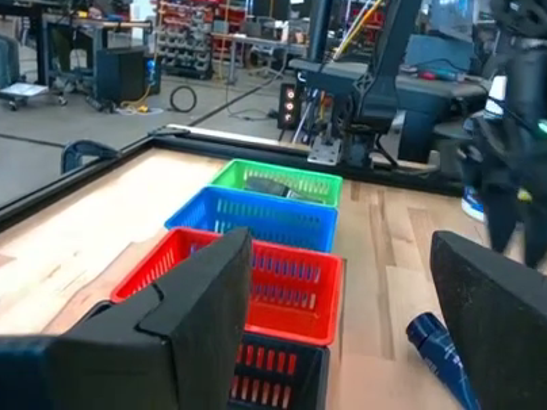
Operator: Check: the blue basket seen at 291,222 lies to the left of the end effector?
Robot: yes
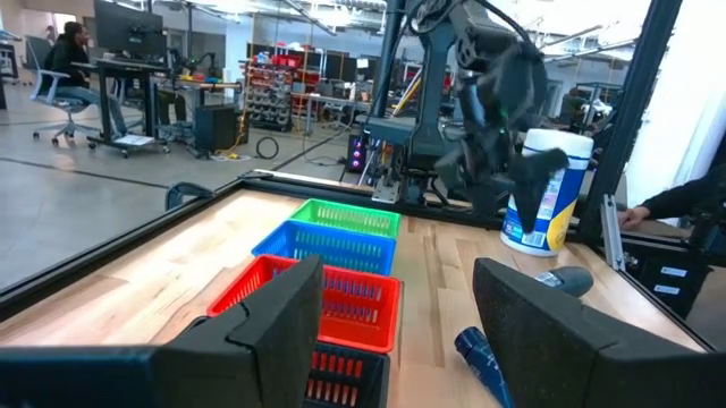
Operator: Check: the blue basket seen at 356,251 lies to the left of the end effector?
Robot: yes
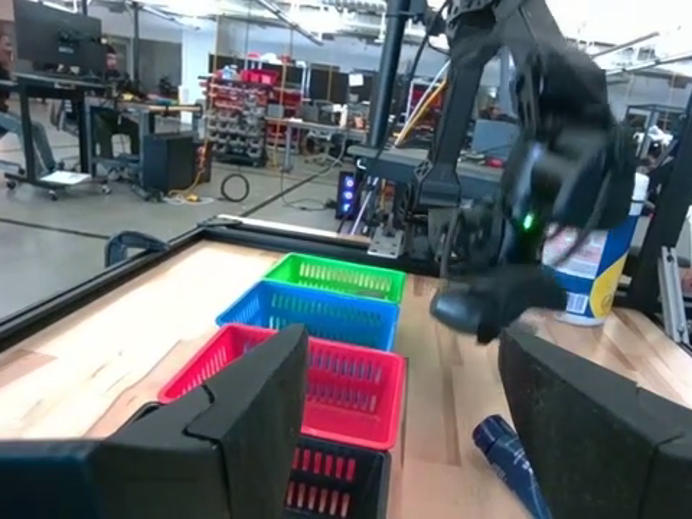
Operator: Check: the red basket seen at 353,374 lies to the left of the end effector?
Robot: yes
